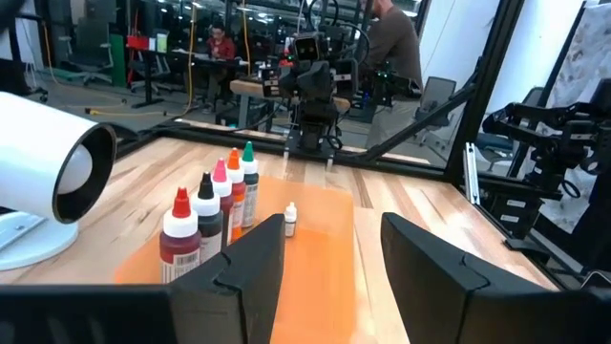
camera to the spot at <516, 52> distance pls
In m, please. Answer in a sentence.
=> The distance from the camera to the spot at <516, 52> is 3.379 m.
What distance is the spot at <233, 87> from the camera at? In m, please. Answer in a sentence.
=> The camera's distance to the spot at <233, 87> comes out to 1.951 m.
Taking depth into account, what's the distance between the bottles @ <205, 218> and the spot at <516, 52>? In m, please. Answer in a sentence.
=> A straight line from the bottles @ <205, 218> to the spot at <516, 52> would be 4.153 m long.
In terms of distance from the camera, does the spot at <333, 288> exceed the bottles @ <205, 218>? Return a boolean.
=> True
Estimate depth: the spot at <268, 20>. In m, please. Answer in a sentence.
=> The z-distance from the camera to the spot at <268, 20> is 3.890 m.
